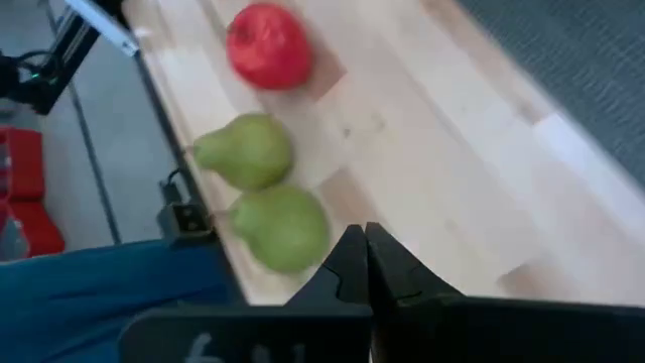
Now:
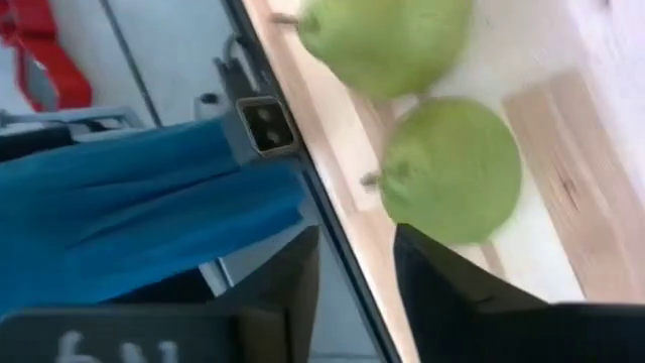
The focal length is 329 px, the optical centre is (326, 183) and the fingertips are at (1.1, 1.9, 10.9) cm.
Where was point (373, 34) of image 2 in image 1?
[228, 153]
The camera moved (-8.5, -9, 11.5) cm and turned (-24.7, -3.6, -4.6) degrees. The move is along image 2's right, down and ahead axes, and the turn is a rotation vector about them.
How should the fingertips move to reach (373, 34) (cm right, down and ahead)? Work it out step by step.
In image 1: (228, 153)
Lens distortion: small
With the camera's turn undone = (228, 153) rotated by (24.7, 3.6, 4.6) degrees = (247, -13)
Parallax in x = 247 - 373 = -126 px
Pixels from centre = 247 - 326 = -79 px
Depth = (focal length * move right - pixels from centre * move ahead) / parallax = (329 * (-8.5) - (-79) * 11.5) / (-126) = (-2796.5 - (-908.5)) / (-126) = -1888 / (-126) = 15.0 cm
Right of the camera = (x - centre x) * depth / focal length = (373 - 326) * 15.0 / 329 = 2.1 cm
Down from the camera = (y - centre y) * depth / focal length = (34 - 183) * 15.0 / 329 = -6.8 cm
From the fingertips = (right, down, depth) - fingertips = (2.1, -6.8, 15.0) - (1.1, 1.9, 10.9) = (1.0, -8.7, 4.1) cm
Would the fingertips close on that exact spot? no
